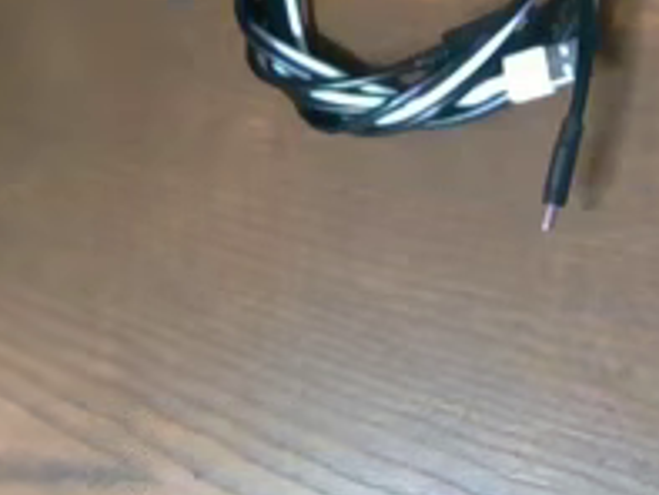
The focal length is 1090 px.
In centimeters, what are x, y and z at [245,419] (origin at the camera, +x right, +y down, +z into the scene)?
(-2.8, 5.6, 36.7)

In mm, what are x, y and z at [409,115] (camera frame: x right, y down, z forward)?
(25, -42, 341)

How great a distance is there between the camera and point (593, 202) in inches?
13.03

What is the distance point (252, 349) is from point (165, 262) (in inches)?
1.85

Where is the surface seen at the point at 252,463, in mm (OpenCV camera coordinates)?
(-26, 70, 364)

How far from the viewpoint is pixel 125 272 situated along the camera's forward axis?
15.51 inches

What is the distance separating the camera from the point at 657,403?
31.7cm

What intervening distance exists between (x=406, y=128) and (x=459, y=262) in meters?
0.046

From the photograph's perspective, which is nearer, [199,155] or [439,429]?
[439,429]

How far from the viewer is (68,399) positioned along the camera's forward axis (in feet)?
1.302

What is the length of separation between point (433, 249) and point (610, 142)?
0.064m

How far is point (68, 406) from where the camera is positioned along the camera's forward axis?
0.397m

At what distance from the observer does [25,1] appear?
0.430 m

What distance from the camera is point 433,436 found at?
1.122ft

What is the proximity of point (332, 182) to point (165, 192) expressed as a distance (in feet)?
0.216

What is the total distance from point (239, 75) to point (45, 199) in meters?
0.092

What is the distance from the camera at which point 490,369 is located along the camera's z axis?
337 mm

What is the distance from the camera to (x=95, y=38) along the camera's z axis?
413mm

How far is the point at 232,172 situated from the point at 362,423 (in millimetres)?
98

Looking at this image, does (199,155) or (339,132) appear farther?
(199,155)
